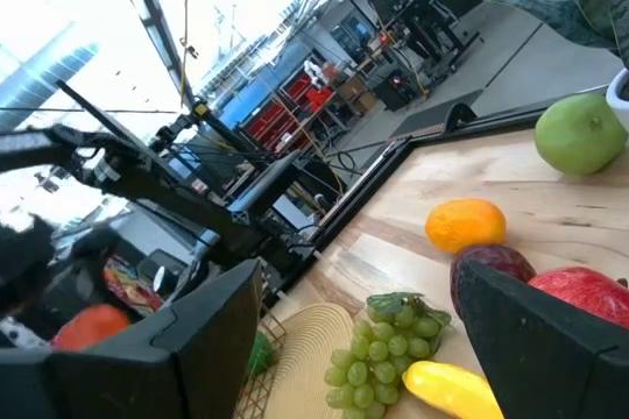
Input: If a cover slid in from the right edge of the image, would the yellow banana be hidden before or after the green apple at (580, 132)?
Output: After
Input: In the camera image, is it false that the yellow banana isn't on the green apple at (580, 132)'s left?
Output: Yes
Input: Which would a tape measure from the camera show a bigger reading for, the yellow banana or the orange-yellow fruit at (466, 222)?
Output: The orange-yellow fruit
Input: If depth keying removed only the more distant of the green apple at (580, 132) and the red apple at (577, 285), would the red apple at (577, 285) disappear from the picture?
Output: No
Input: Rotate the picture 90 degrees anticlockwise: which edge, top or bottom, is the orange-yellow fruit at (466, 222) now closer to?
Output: Top
